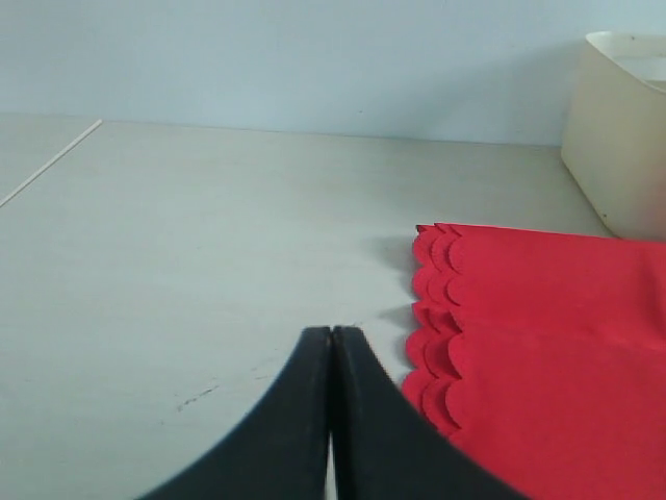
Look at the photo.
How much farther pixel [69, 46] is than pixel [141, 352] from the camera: 0.29 m.
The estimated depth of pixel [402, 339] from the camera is 0.37 m.
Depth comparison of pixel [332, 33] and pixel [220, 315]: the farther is pixel [332, 33].
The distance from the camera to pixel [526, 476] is 0.28 m.
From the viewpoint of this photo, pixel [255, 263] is 0.44 m away.
